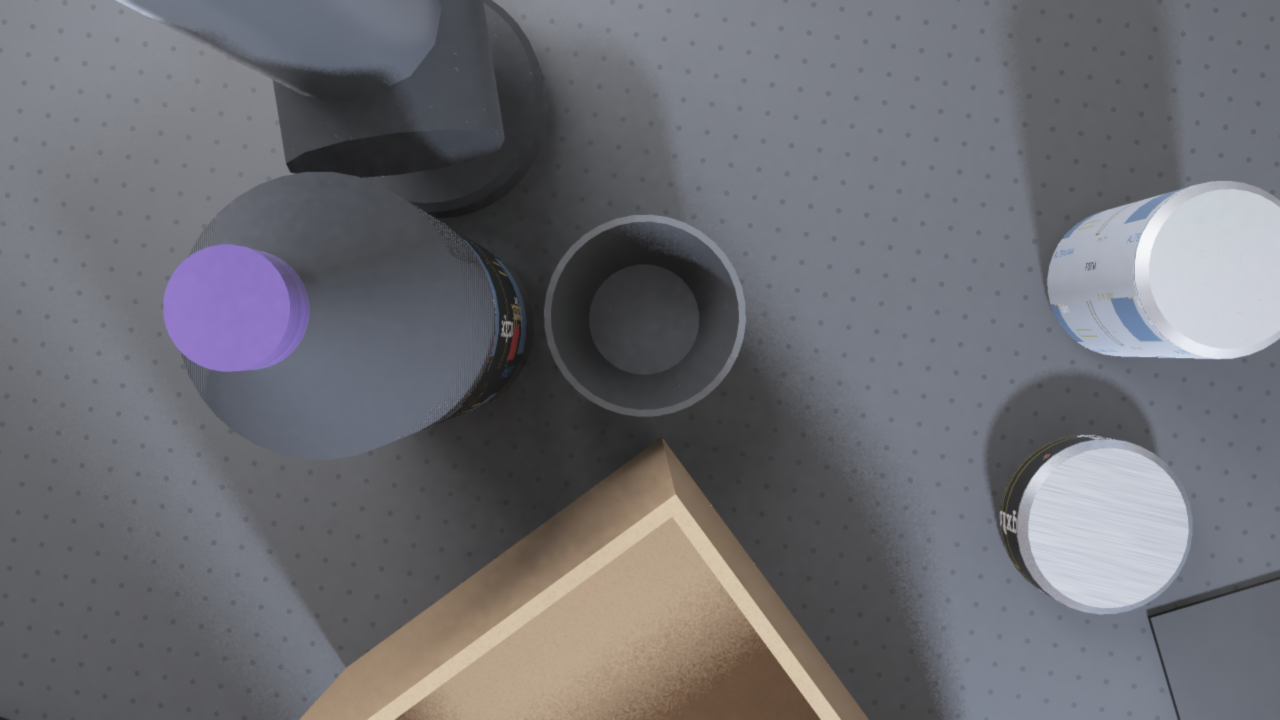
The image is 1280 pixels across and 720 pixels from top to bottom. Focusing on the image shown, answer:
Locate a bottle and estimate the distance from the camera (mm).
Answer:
(342, 317), 301 mm

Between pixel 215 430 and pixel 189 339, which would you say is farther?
pixel 215 430

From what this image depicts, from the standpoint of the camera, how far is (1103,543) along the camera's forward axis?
1.794ft

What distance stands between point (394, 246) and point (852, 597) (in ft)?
1.140

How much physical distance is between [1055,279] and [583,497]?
0.845 ft

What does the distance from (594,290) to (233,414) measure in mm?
261

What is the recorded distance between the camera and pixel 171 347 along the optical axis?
0.580 meters

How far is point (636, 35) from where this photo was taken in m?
0.578

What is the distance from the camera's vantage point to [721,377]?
49.8cm

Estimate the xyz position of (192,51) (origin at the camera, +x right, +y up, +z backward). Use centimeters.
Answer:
(-22.7, 15.6, -57.8)

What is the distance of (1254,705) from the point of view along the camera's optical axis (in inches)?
22.81

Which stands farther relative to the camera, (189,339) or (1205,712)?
(1205,712)

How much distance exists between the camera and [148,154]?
579 mm

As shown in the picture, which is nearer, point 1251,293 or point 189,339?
point 189,339

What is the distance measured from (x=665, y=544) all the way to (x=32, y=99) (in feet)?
1.288

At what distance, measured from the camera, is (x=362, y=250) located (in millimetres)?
316

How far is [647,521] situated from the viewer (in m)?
0.361

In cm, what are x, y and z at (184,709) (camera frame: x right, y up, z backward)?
(-23.3, -17.9, -58.3)
